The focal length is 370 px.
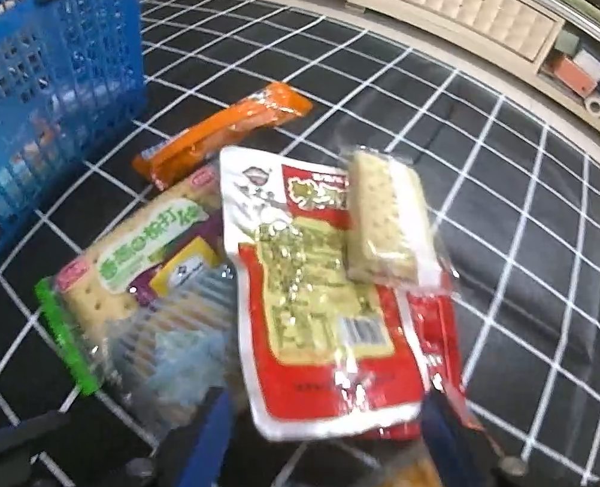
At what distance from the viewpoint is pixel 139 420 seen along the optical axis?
5.25 inches

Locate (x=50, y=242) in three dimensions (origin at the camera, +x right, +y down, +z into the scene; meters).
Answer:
(-0.145, -0.006, 0.179)

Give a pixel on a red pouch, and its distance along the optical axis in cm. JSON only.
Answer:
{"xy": [317, 300], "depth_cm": 14.8}

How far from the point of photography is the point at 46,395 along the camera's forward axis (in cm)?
13.4

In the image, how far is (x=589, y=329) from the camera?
0.168 meters

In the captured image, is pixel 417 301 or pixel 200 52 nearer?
pixel 417 301

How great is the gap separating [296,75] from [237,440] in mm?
255

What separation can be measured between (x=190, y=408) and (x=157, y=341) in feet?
0.091

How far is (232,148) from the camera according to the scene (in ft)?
0.586

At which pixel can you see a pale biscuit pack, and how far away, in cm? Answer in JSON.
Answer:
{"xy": [384, 216], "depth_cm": 17.0}

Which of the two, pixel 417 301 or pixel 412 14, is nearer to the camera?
pixel 417 301

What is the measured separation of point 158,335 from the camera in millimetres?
127

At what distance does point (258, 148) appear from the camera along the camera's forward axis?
220mm

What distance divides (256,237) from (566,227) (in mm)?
213

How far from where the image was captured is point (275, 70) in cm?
27.3

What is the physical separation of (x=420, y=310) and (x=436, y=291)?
0.040 ft

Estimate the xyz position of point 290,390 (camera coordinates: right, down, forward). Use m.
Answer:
(-0.004, 0.049, 0.116)

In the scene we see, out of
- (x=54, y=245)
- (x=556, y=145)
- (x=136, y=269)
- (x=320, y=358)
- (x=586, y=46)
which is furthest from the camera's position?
(x=586, y=46)

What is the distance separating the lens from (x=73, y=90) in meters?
0.168
